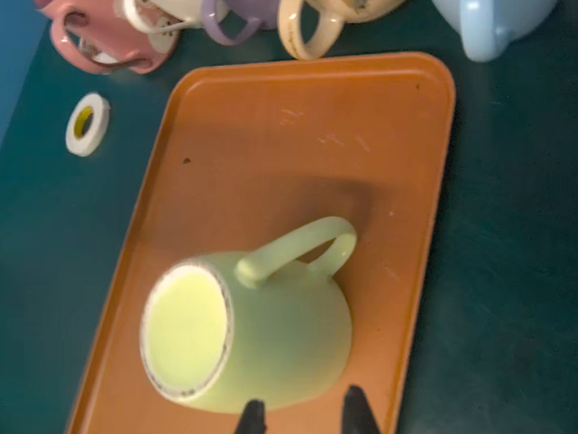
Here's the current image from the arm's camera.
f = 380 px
Question: How far ahead of your fingertips is the mug at 248,324, counting only the way the gripper faces?
Answer: 72 mm

Question: How far do I need to slide sideways to line up with the orange tray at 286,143?
Answer: 1 mm right

Question: The gripper needs to line up with the mug at 248,324; what side-to-side move does that take?
Answer: 17 mm left

Question: Suppose you drive the end effector forward by 150 mm. Would you still come up short of the orange tray? Yes or no?
Answer: yes

